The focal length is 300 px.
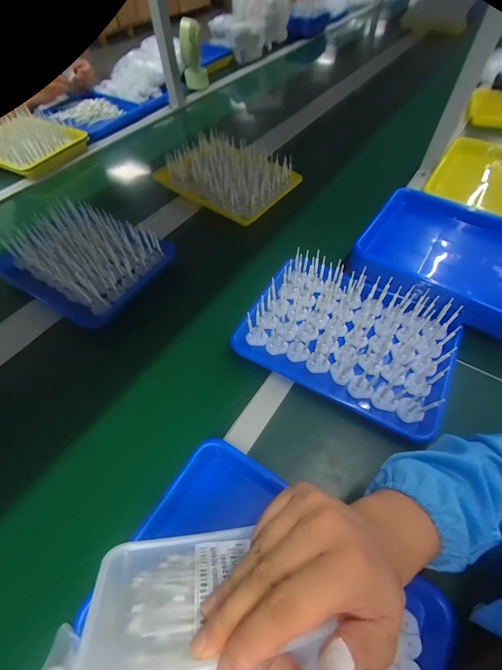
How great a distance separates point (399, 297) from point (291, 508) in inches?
17.67

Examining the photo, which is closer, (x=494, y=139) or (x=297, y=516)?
(x=297, y=516)

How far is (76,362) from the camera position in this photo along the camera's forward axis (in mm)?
719

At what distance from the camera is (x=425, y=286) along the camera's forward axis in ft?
1.661

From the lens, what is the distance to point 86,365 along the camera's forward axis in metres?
0.731

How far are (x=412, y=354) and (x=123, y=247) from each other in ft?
1.868

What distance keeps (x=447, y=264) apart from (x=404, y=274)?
113 mm

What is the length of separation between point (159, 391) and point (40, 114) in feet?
3.143

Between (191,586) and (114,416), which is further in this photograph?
(114,416)

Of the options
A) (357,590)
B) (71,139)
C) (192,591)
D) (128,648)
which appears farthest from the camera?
(71,139)

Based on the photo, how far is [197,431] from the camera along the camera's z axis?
32.08 inches

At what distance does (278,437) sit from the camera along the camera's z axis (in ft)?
1.446

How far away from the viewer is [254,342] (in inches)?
20.54

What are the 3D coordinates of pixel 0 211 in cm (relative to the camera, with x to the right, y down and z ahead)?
(-72.6, -35.6, 88.1)

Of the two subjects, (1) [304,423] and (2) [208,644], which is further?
(1) [304,423]

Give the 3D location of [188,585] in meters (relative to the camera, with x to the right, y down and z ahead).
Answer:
(-0.047, 0.189, 0.229)

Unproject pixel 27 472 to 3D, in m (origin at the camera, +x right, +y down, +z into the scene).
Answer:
(-0.472, 0.291, 0.643)

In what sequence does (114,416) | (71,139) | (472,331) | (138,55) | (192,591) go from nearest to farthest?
(192,591) < (472,331) < (114,416) < (71,139) < (138,55)

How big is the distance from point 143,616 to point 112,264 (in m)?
0.538

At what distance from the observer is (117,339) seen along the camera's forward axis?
0.755 metres

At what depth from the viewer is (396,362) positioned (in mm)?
488

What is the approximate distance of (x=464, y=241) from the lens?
0.612m
